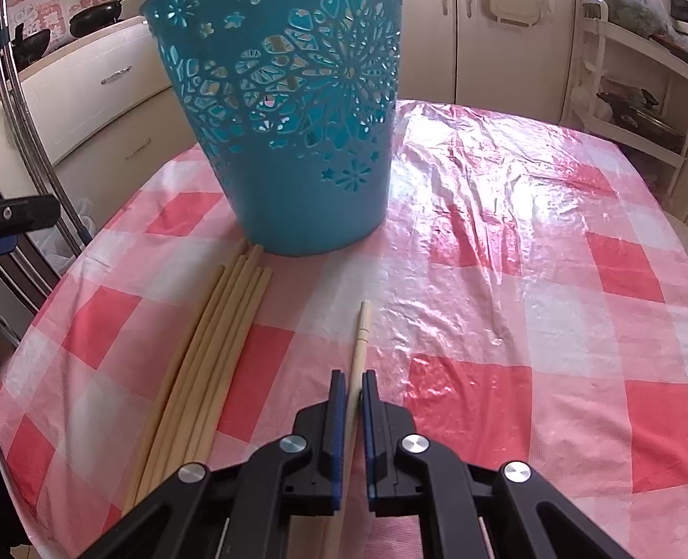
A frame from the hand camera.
How far into the scene is the surface at (479,214), counting from the camera in mm? Just the number. Answer: 197
Camera distance of the surface at (173,360) in mm? Just the number. Answer: 147
Please report the distance between the lens and the surface at (589,106). In mm, please. Just the number. Answer: 577
What depth would a depth sensor at the camera report for the surface at (503,264) in mm? Just the number. Answer: 166
When you look at this photo, can you tell me which of the two, the surface at (191,513) or the surface at (553,372), is positioned farther away from the camera that took it? Answer: surface at (553,372)
what is distance of the surface at (448,359) to the camera
In mm, please. Just the number. Answer: 133
